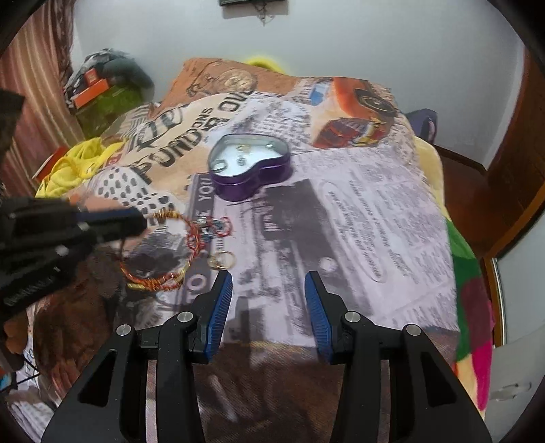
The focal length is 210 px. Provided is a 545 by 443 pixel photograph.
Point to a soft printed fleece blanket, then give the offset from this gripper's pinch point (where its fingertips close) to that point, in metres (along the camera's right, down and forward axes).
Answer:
[375,218], offset (0.108, -0.043, 0.062)

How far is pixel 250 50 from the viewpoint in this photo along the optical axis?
100.5cm

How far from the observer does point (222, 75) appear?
50.4cm

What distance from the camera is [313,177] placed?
242 millimetres

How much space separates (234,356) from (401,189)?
250 millimetres

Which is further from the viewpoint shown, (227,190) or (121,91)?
(121,91)

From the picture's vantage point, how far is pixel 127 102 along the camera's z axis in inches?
45.93

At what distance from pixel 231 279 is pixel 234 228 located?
8.2cm

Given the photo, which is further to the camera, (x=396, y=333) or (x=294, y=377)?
(x=294, y=377)

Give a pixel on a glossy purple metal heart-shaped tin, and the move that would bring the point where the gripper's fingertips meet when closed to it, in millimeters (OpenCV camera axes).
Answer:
(250, 170), offset (-17, -93, 85)

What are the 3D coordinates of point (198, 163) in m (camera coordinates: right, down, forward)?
(-0.093, -0.085, 0.272)

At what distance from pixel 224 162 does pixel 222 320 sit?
19.3cm

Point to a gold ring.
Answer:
(222,259)

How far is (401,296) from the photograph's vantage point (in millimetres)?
131

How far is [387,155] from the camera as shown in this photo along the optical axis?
270mm

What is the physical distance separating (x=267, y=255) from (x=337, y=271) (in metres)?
0.058

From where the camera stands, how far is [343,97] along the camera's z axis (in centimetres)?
50.1

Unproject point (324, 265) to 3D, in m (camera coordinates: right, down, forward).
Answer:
(0.045, 0.031, 0.157)

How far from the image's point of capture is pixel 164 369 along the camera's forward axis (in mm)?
50

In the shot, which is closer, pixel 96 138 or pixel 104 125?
pixel 96 138
